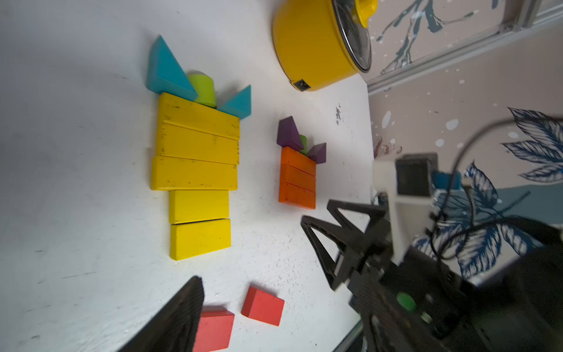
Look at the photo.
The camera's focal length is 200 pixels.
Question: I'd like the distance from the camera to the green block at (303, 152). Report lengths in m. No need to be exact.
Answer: 0.36

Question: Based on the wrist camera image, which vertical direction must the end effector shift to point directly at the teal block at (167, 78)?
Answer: up

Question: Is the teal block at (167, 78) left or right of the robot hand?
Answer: left

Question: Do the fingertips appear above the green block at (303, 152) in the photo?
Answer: no

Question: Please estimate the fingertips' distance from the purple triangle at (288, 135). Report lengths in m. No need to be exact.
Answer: 0.25

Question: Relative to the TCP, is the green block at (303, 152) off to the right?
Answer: yes

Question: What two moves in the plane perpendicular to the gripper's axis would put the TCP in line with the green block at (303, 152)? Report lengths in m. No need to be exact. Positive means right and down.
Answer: [0.04, 0.05]

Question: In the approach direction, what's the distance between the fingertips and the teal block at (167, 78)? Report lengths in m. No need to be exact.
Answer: 0.14

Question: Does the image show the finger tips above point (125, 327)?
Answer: yes

